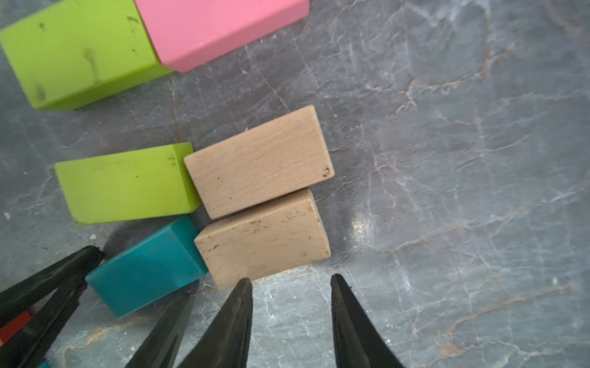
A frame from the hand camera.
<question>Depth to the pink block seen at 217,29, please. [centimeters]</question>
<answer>7.7 cm</answer>
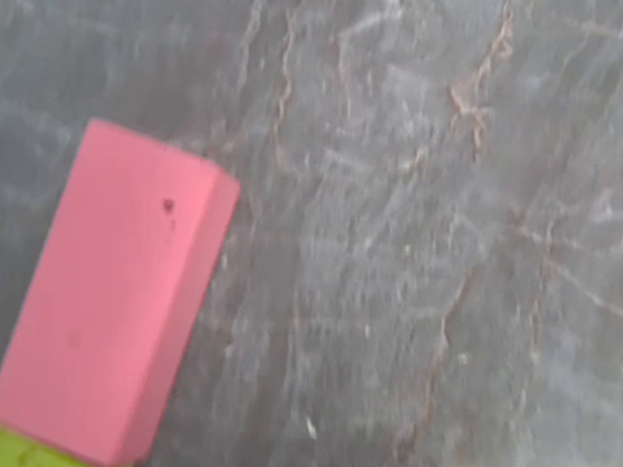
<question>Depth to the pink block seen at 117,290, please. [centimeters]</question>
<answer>12.3 cm</answer>
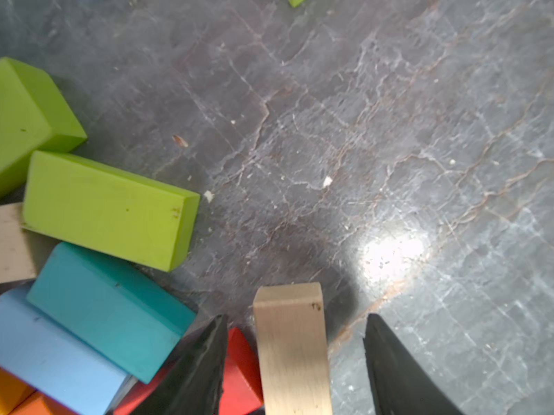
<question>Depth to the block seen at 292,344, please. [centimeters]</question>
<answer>9.6 cm</answer>
